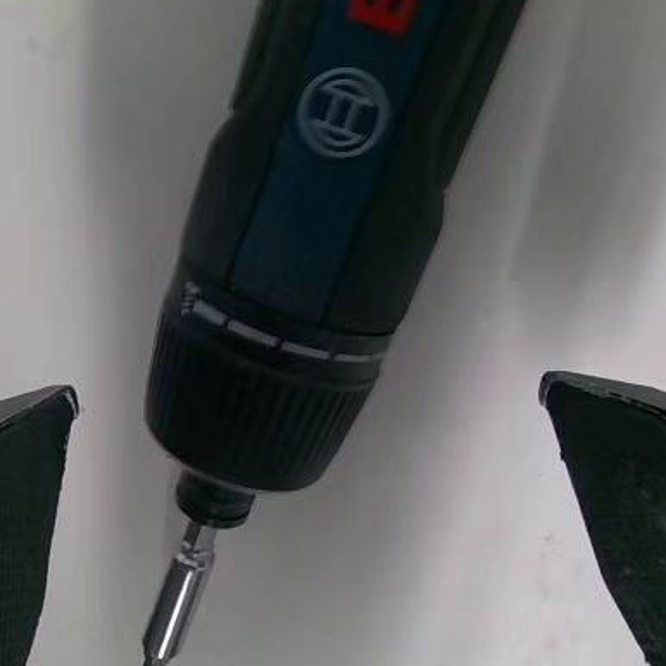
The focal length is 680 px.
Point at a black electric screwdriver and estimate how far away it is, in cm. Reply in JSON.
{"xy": [375, 49], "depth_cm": 9.0}
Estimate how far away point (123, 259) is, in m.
0.146
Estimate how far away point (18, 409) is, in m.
0.087
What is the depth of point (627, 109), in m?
0.111
